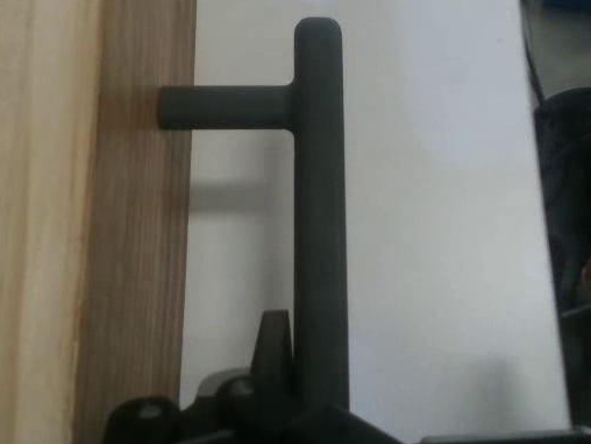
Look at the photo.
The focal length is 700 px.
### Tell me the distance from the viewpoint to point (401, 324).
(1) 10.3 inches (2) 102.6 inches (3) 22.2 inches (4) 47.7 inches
1

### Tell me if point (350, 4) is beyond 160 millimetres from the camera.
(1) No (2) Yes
2

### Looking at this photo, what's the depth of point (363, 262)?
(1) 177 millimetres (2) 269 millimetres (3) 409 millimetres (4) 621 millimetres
2

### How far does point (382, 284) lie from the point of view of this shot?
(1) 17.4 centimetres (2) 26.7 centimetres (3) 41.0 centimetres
2

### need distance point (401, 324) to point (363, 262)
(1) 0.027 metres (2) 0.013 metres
1

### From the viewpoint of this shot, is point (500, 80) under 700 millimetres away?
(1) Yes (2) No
1

